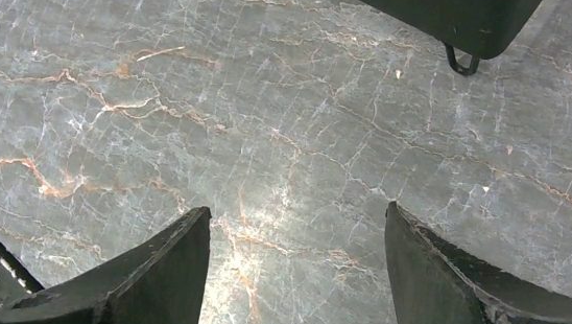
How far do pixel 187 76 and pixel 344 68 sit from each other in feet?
0.33

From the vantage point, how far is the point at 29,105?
0.32 metres

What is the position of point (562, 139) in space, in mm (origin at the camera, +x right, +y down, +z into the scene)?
(140, -11, 223)

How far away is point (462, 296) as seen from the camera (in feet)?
0.25

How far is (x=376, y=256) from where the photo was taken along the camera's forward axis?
231 millimetres

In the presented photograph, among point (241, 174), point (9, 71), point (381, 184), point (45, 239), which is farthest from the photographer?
point (9, 71)

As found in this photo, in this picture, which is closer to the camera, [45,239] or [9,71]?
[45,239]

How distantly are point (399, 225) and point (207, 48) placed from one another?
0.21 m

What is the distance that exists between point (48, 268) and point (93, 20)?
0.566ft

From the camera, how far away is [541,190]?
219mm

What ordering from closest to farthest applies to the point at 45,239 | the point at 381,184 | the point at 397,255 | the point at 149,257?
the point at 149,257
the point at 397,255
the point at 381,184
the point at 45,239

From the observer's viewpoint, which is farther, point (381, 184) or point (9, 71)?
point (9, 71)

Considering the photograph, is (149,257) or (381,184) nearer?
(149,257)

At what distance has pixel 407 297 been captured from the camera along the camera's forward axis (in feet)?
0.38

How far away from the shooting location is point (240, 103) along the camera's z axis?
0.28 metres

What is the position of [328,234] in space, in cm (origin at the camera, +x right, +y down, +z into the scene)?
(2.3, 3.9, 24.1)

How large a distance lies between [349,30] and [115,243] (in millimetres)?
189

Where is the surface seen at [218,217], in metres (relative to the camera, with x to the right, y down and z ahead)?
(-0.038, 0.032, 0.260)

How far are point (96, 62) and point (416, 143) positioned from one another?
0.22 metres

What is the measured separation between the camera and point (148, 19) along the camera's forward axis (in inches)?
12.32

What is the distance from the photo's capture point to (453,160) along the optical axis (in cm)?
23.4

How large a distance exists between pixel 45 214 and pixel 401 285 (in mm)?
250

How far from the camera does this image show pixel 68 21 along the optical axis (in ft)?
1.09
